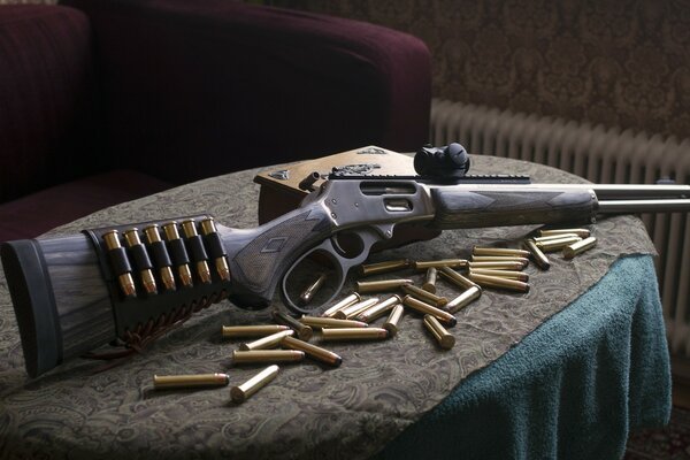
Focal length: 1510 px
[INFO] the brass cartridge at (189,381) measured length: 0.07m.
